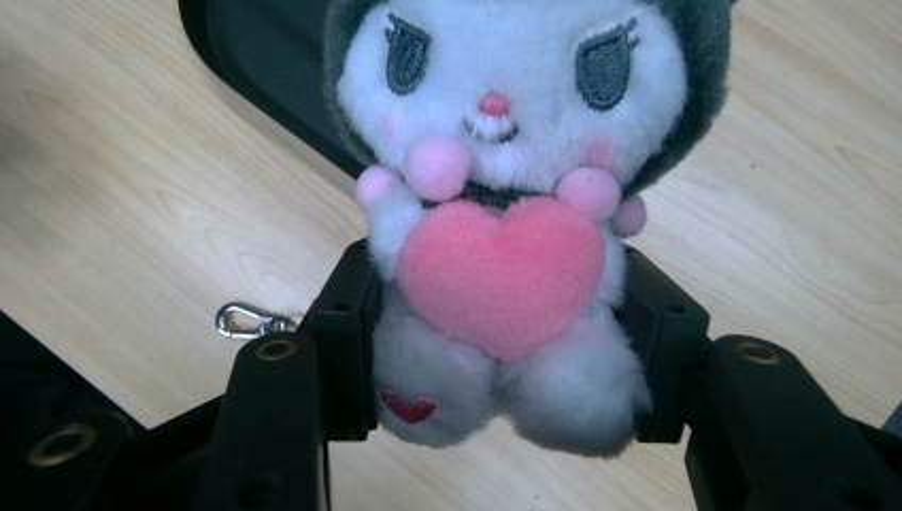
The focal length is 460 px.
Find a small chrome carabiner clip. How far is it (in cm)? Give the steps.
Location: (237, 314)
Edge pixels: (215, 321), (292, 321)
Size in the image = 292 − 215 = 77 px
Real size ≈ 5.4 cm
Depth = focal length × real size / size in the image = 460 × 5.4 / 77 = 32.3 cm
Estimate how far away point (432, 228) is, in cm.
7.8
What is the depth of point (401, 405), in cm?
8.2
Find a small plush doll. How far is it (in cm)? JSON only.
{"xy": [522, 107], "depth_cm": 7.8}
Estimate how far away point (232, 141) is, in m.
0.324
